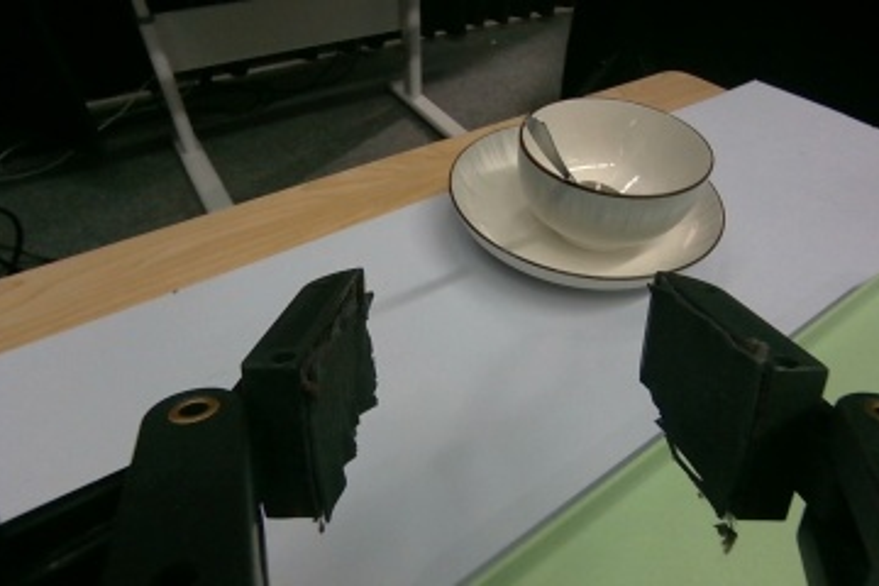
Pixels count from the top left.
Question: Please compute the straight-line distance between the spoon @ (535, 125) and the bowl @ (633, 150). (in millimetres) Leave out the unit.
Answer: 70

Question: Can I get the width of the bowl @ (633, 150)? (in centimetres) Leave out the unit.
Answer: 10.8

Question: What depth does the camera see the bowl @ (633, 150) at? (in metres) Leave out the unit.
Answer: 0.355

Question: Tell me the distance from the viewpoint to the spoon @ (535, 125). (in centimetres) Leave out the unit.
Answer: 34.1

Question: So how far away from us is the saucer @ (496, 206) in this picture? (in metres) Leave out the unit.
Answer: 0.375

